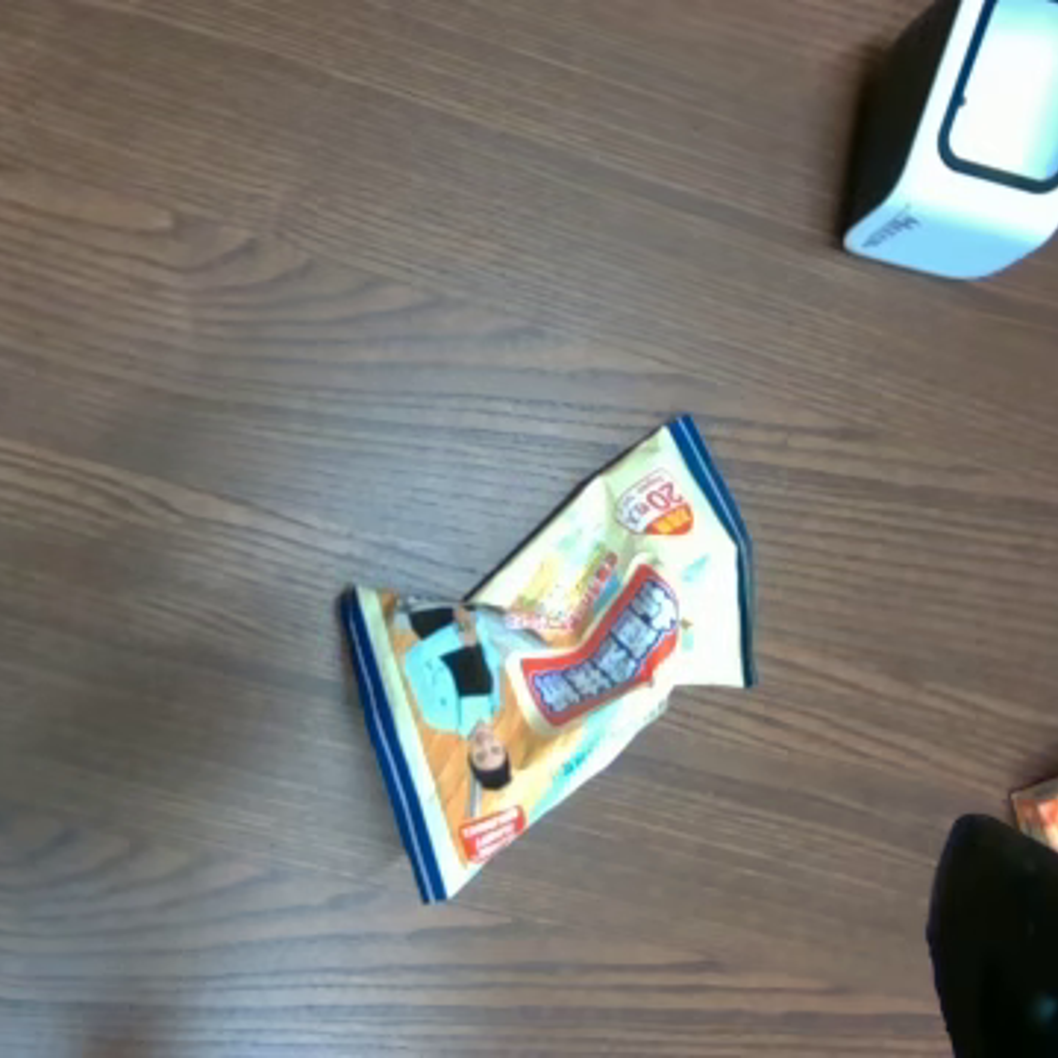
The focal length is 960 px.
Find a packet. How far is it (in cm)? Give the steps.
Location: (518, 677)
Edges: (380, 755), (751, 557)
Size in the image = √((751 − 380)² + (755 − 557)²) = 421 px
True size ≈ 19.6 cm
Distance from the camera = focal length × true size ÷ size in the image = 960 × 19.6 ÷ 421 = 44.7 cm
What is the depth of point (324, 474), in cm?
45.3
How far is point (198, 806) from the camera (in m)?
0.438
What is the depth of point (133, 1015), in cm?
43.0
